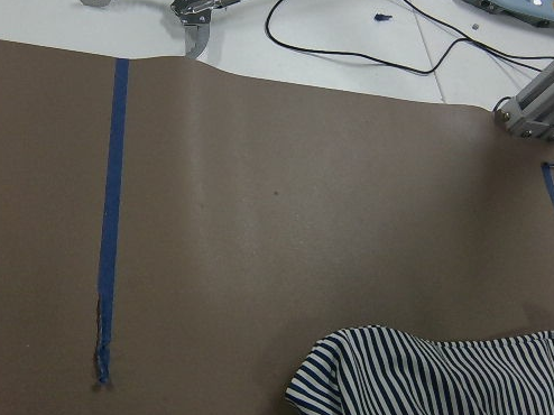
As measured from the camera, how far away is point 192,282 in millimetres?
345

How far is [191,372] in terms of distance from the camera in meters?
0.318

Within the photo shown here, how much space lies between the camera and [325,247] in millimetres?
392

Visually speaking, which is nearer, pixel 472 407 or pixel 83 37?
pixel 472 407

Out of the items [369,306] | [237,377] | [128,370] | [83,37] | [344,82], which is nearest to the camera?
[128,370]

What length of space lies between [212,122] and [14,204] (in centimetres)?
15.9

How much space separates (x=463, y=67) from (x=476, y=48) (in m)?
0.057

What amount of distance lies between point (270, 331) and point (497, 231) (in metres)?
0.228

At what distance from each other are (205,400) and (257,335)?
0.053 metres

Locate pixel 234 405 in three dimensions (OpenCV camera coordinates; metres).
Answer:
(-0.025, 0.119, 0.318)

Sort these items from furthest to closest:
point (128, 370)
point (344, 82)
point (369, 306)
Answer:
point (344, 82) > point (369, 306) > point (128, 370)

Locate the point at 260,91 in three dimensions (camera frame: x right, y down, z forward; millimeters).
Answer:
(-14, -100, 447)

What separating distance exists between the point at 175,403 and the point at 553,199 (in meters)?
0.389

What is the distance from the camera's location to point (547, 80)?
475 millimetres

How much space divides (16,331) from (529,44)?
0.823m

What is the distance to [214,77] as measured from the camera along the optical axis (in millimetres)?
436

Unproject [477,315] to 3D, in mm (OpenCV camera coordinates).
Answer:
(152, 82, 408)

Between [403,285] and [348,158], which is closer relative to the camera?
[403,285]

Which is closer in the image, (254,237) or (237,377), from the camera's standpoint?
(237,377)

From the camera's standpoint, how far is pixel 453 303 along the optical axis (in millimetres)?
407

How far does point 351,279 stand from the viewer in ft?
1.269

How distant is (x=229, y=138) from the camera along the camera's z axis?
41.1 cm

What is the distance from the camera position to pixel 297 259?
37.9 cm
